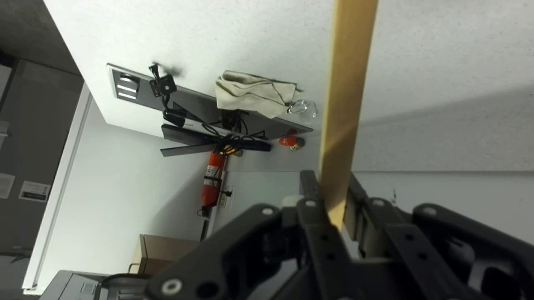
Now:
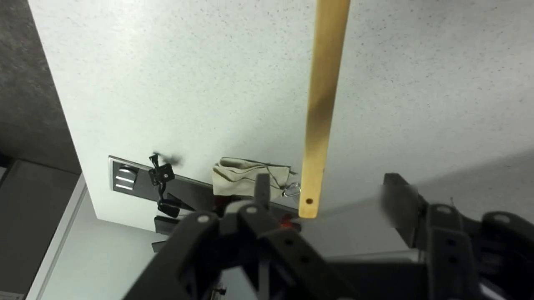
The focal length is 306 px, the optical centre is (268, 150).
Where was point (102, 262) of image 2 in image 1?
[116, 164]
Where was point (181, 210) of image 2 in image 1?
[186, 120]
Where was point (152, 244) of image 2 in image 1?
[161, 150]
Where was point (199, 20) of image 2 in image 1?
out of view
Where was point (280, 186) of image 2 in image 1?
[285, 103]
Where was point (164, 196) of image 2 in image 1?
[169, 106]
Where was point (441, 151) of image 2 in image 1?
[461, 76]
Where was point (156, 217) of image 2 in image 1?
[163, 125]
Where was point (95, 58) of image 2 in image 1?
out of view
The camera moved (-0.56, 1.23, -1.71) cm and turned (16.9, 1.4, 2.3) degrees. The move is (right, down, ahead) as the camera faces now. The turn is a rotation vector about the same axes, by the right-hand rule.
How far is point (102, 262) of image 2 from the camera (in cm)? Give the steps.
Same point in image 1: (116, 164)
Lens distortion: small
Without the rotation = (116, 164) rotated by (-16.9, -1.4, -2.3) degrees = (99, 266)
Parallax in y = 266 - 262 = 4 px, too small to triangulate
Depth by eye: about 153.0 cm
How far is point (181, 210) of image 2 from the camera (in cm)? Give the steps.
Same point in image 1: (186, 120)
Lens distortion: small
Without the rotation = (186, 120) rotated by (-16.9, -1.4, -2.3) degrees = (177, 215)
Parallax in y = 215 - 210 = 5 px, too small to triangulate
Depth by eye: about 102.2 cm
